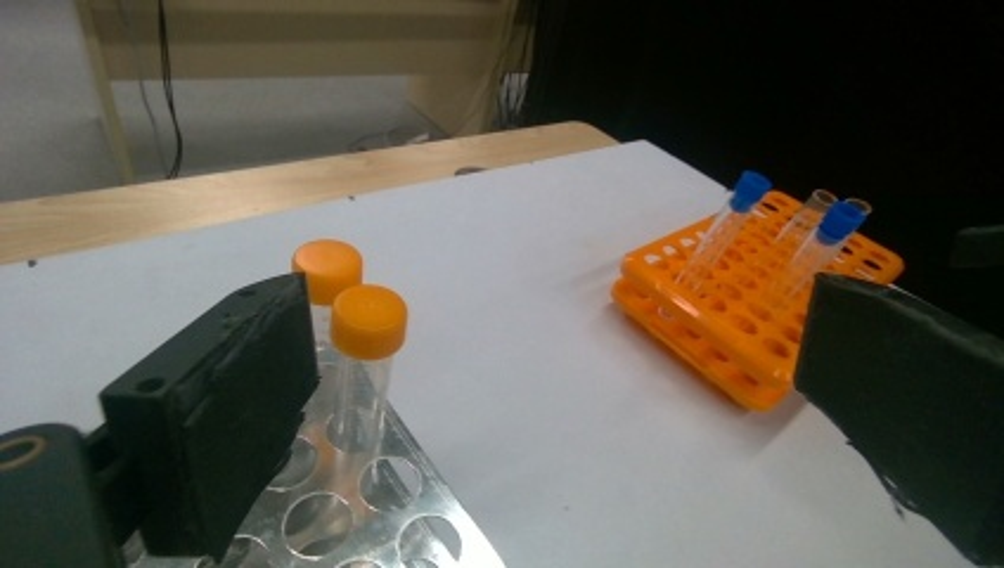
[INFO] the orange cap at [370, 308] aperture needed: 19 mm
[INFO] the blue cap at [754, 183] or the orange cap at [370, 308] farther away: the blue cap
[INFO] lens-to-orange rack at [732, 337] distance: 296 mm
